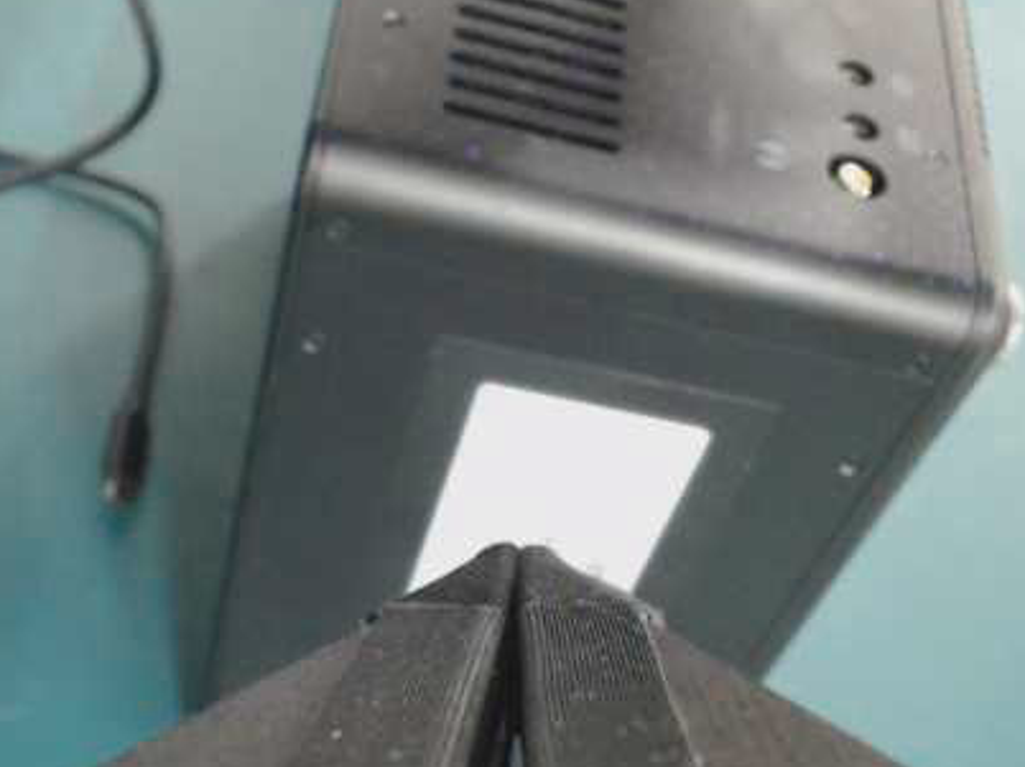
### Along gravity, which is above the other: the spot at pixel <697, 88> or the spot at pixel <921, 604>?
the spot at pixel <697, 88>

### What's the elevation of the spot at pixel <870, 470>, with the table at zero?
15cm

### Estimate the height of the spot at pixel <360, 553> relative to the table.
10cm

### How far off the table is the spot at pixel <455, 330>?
17cm

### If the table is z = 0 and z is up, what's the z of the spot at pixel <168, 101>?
0cm

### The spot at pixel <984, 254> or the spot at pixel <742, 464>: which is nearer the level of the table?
the spot at pixel <742, 464>

